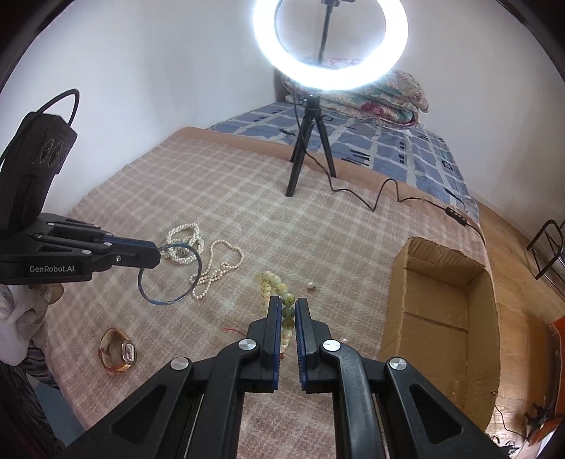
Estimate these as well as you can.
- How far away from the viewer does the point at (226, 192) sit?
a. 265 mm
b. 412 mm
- b
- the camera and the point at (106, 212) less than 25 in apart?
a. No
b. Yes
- b
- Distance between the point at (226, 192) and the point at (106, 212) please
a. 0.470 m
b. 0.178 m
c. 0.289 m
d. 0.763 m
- c
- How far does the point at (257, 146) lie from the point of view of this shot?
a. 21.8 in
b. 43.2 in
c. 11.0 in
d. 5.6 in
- a
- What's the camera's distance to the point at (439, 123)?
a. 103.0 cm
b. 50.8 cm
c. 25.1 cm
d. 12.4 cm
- a
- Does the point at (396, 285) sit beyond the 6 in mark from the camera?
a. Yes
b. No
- a
